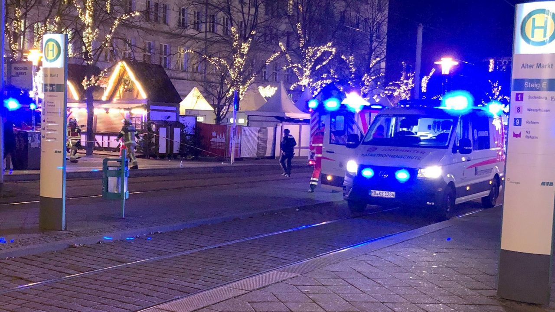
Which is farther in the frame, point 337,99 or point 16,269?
point 337,99

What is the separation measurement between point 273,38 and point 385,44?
1124 cm

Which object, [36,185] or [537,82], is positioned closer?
[537,82]

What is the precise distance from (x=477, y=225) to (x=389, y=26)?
37130 millimetres

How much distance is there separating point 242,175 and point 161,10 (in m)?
28.0

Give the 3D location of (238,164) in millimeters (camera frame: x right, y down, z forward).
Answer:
(-1810, 374, 27906)

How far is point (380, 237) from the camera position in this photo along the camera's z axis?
34.0 ft

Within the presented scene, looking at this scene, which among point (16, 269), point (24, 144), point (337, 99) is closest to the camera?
point (16, 269)

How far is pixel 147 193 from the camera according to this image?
49.3 ft

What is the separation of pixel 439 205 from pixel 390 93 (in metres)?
30.7

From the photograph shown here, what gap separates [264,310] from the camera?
5621 millimetres

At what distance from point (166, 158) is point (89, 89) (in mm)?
4815

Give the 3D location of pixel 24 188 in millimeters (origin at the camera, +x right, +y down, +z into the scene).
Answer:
(-6549, 847, 15484)

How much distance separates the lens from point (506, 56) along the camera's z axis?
104ft

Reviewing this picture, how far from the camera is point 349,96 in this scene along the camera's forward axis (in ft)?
49.8

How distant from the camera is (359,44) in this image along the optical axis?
43906mm

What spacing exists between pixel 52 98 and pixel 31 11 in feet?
101

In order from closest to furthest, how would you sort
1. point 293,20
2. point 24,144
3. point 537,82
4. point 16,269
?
point 537,82, point 16,269, point 24,144, point 293,20

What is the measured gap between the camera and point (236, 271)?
7402mm

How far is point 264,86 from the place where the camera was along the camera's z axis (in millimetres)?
50750

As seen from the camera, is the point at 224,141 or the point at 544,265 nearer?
the point at 544,265

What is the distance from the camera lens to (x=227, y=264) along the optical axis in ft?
25.6

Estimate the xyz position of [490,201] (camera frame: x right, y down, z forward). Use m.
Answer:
(5.32, 1.14, 14.95)
